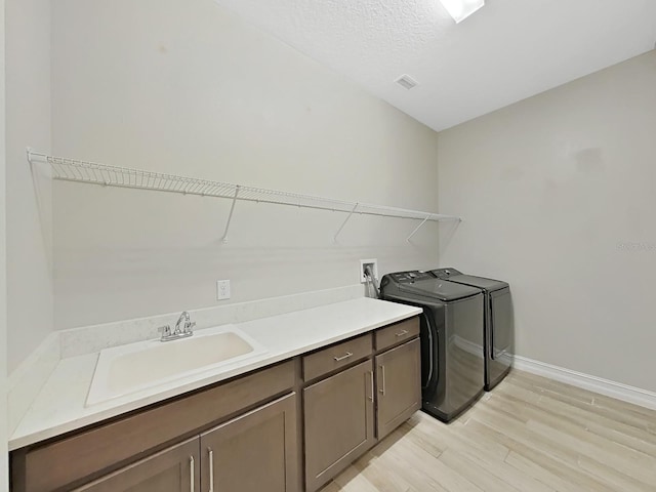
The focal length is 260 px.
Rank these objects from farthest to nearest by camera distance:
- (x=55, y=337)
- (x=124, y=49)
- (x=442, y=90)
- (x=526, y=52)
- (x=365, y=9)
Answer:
(x=442, y=90), (x=526, y=52), (x=365, y=9), (x=124, y=49), (x=55, y=337)

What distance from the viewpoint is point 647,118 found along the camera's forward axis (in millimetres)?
2045

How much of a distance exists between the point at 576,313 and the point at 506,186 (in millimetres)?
1372

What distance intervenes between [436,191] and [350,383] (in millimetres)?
2733

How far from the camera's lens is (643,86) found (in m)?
2.06

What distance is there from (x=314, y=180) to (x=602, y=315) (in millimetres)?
2714

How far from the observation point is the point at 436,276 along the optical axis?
2826mm

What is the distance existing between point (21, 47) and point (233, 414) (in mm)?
1481

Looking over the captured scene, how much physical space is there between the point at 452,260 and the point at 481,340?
1206 millimetres

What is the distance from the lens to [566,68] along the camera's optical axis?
7.25 feet

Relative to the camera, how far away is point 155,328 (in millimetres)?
1335

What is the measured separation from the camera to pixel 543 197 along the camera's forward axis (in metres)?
2.54

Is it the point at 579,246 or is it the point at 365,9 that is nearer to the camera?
the point at 365,9

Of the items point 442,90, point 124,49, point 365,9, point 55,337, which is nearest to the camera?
point 55,337

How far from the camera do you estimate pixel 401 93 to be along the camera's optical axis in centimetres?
254

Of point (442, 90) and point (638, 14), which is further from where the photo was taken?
point (442, 90)

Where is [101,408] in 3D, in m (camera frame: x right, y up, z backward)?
(-0.66, -0.47, -0.75)

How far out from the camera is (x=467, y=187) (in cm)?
310

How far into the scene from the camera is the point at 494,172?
2.88 m

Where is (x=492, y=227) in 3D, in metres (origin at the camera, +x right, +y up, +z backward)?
(1.84, 0.21, -2.89)

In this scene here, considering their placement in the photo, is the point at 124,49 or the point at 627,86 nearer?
the point at 124,49

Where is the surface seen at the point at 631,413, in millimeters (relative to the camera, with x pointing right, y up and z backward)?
(2312, -1275, -1970)

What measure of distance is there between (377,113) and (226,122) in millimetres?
1589
